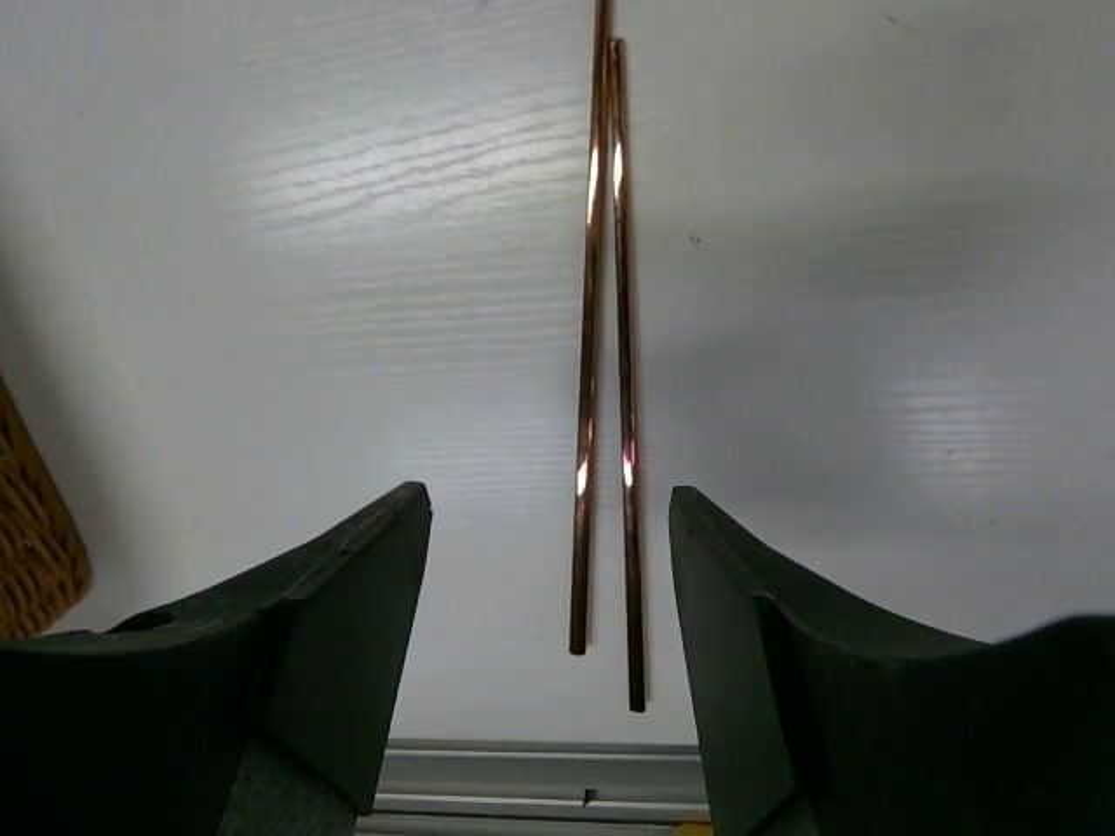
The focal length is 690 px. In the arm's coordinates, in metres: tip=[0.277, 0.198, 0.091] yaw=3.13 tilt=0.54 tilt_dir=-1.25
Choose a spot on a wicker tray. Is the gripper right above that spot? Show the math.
Wicker tray: pixel (44, 565)
Where the gripper would land: (602, 390)
Error right in the picture ≈ -0.214 m
Error up in the picture ≈ -0.076 m
Picture right, in the arm's axes = (cos(yaw), sin(yaw)) = (cos(3.13), sin(3.13)) = (-1.000, 0.012)
Picture up, in the arm's axes = (-sin(yaw), cos(yaw)) = (-0.012, -1.000)
Move = error right * picture right + error up * picture up = -0.214 * (-1.000, 0.012) + (-0.076) * (-0.012, -1.000) = (0.215, 0.073) m
Target = tip + move = (0.277, 0.198) + (0.215, 0.073) = (0.492, 0.271) m
Distance to move = sqrt(0.215^2 + 0.073^2) = 0.227 m
Lined up (within 0.02 m)? 0.227 >= 0.02, so no
